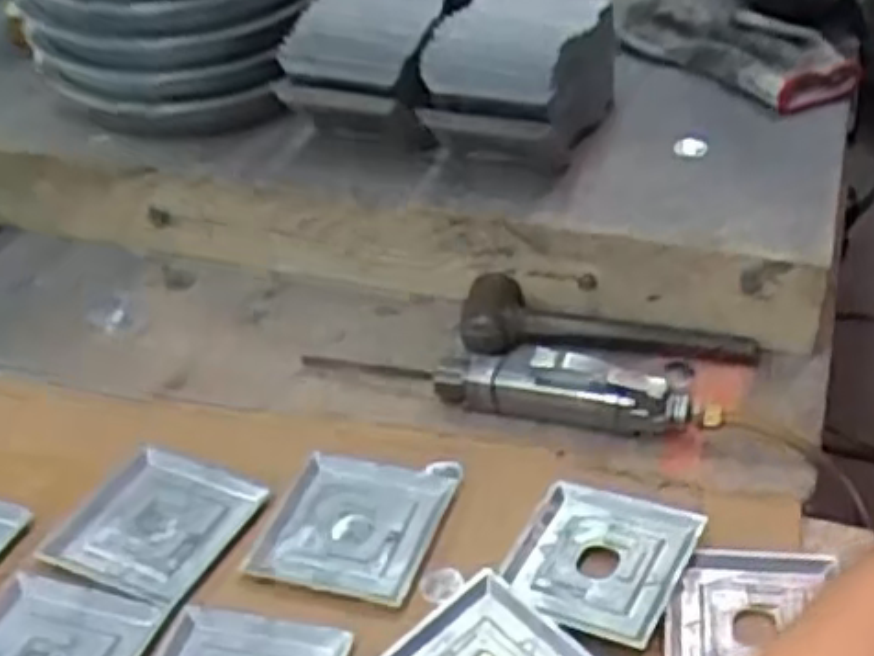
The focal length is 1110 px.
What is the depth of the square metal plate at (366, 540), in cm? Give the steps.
Edges: (243, 570), (462, 469)
Actual span ≈ 13.2 cm
Span in pixels = sqrt((462 - 243)^2 + (570 - 469)^2) = 241 px
Depth = focal length * actual span / span in pixels = 1110 * 13.2 / 241 = 60.8 cm
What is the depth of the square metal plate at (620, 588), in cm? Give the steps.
Edges: (531, 518), (675, 588)
Actual span ≈ 8.4 cm
Span in pixels = sqrt((675 - 531)^2 + (588 - 518)^2) = 160 px
Depth = focal length * actual span / span in pixels = 1110 * 8.4 / 160 = 58.3 cm
